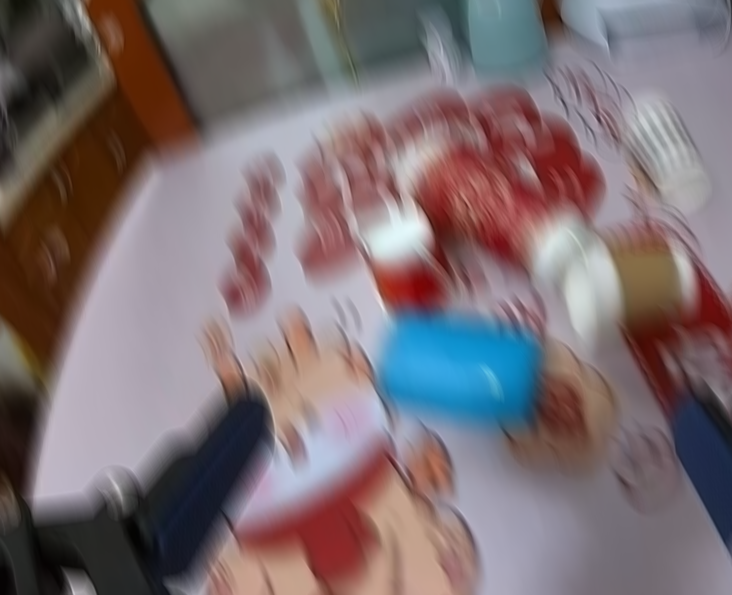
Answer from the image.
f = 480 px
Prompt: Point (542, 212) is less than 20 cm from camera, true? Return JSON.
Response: {"estimate": false}

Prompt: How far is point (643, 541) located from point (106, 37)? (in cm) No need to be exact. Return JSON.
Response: {"estimate_cm": 95}

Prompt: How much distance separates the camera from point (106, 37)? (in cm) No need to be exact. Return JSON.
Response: {"estimate_cm": 64}

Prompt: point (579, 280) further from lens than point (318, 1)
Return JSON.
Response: {"estimate": false}

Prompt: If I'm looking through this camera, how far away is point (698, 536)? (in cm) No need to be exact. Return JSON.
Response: {"estimate_cm": 22}

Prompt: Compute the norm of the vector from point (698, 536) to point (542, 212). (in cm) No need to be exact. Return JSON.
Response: {"estimate_cm": 26}

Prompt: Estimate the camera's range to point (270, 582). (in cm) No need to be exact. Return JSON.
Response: {"estimate_cm": 30}

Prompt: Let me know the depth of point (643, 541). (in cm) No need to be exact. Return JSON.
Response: {"estimate_cm": 23}

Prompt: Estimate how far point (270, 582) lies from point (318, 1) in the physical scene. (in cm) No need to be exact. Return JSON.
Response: {"estimate_cm": 78}

